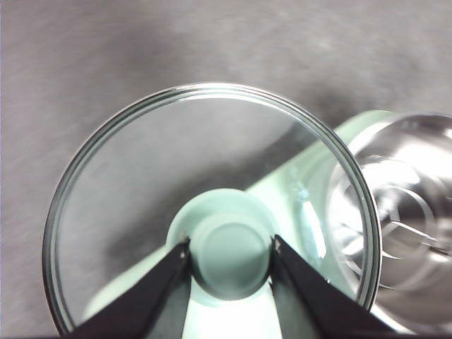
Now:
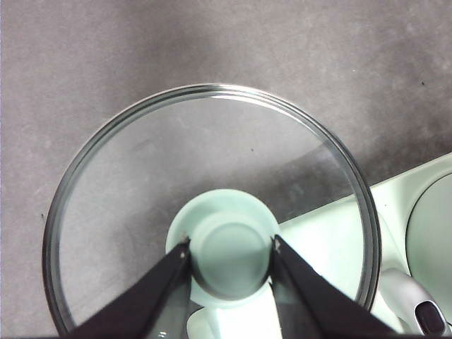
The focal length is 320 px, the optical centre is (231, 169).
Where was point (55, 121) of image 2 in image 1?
out of view
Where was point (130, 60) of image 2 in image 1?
[1, 101]
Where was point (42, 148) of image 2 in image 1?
out of view
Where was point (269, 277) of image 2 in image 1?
on the gripper
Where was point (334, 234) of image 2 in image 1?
hidden
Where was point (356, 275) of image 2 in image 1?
hidden
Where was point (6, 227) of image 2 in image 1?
out of view
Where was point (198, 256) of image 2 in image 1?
moved
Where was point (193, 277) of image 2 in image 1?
moved
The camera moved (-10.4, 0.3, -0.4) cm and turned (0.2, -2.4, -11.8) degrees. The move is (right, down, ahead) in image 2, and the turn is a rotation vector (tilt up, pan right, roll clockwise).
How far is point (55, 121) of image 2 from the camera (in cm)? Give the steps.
Match in image 1: out of view, so can't triangulate
Estimated depth ~ 35.9 cm
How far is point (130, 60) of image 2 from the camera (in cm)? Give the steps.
Match in image 1: (1, 101)
Lens distortion: small
Without the rotation = (1, 101) rotated by (-0.2, 2.4, 11.8) degrees = (39, 61)
Parallax in x = 39 - 130 = -91 px
Pixels from centre = 39 - 231 = -192 px
Depth = (focal length * move right - pixels from centre * move ahead) / parallax = (320 * (-10.4) - (-192) * (-0.4)) / (-91) = (-3328 - 76.8) / (-91) = -3404.8 / (-91) = 37.4 cm
